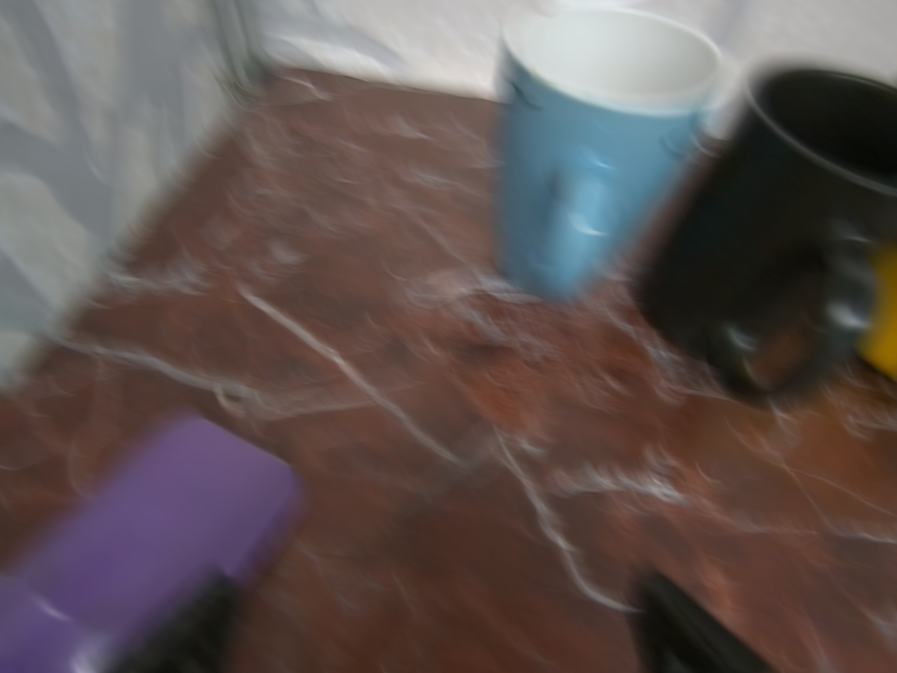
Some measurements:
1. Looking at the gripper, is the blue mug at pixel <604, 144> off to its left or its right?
I'm going with right.
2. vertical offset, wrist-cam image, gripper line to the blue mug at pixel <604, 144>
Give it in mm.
Go 87 millimeters up.
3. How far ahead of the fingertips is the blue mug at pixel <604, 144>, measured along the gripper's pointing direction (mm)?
Approximately 94 millimeters.
